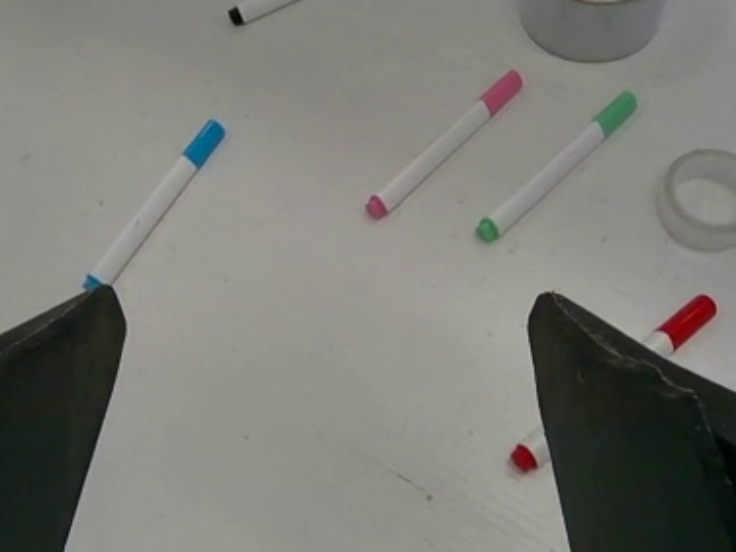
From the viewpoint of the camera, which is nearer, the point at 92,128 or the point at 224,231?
the point at 224,231

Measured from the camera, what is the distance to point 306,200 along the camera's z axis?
427 mm

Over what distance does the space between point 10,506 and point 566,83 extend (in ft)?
1.327

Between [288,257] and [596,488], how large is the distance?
31.1 cm

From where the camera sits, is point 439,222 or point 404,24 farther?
point 404,24

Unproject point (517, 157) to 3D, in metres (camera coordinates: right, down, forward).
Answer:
(0.083, -0.067, 0.425)

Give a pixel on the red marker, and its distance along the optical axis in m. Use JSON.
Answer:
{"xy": [686, 322], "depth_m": 0.363}

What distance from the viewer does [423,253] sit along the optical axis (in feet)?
1.327

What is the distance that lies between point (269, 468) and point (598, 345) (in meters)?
0.274

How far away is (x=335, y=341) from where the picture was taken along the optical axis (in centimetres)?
38.8

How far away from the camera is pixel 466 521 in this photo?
0.343 m

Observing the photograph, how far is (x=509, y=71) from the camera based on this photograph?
0.453m

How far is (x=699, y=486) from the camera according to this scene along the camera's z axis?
8.0 cm

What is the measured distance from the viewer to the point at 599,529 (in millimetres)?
112

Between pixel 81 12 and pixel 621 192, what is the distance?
38.0cm

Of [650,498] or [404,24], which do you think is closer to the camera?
[650,498]

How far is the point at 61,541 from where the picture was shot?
0.123 m

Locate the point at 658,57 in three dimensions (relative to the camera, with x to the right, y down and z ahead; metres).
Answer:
(0.172, -0.129, 0.446)
